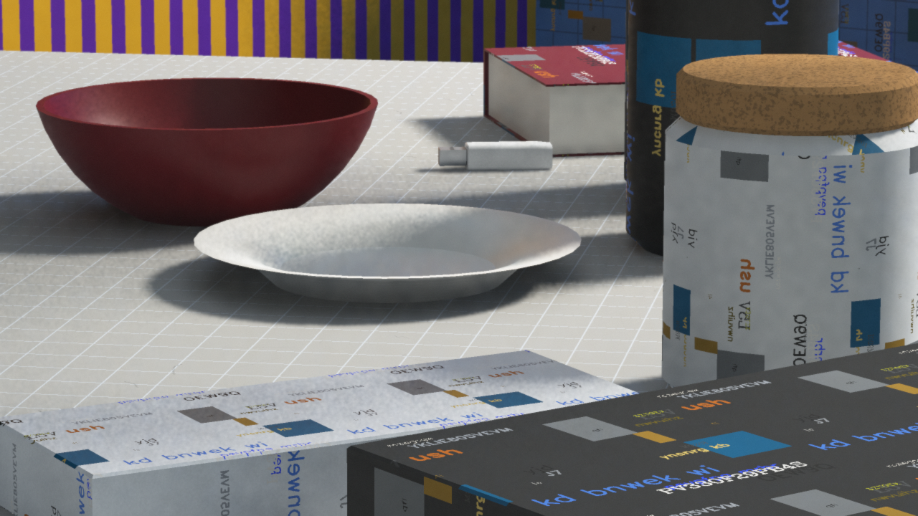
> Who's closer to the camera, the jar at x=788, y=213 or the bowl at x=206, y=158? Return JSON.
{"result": "jar"}
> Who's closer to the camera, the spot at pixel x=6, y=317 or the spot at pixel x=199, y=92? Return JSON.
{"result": "spot at pixel x=6, y=317"}
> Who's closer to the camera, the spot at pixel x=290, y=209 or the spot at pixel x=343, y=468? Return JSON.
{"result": "spot at pixel x=343, y=468"}
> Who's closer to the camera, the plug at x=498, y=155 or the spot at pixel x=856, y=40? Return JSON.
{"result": "plug at x=498, y=155"}
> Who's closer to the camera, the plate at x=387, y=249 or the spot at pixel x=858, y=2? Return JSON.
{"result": "plate at x=387, y=249"}
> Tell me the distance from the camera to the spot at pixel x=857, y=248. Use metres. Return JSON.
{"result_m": 1.02}
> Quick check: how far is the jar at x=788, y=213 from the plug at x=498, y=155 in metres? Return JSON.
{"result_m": 0.46}
